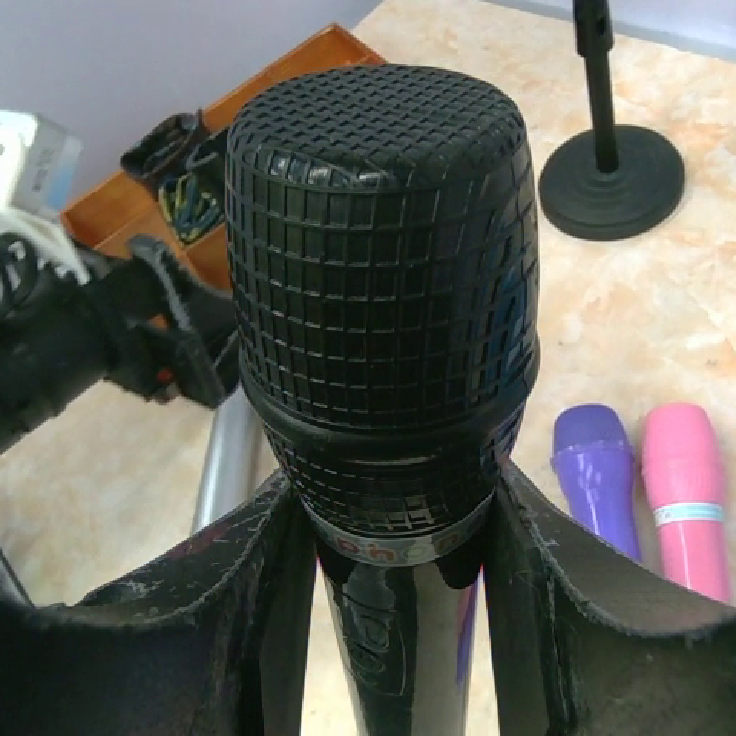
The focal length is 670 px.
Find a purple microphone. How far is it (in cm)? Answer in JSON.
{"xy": [591, 443], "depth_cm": 38.2}
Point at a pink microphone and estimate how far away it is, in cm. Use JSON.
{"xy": [681, 453], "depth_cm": 37.0}
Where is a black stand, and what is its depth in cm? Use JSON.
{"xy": [614, 172], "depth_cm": 51.4}
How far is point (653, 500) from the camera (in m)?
0.373
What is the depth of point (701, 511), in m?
0.355
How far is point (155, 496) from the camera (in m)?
0.515
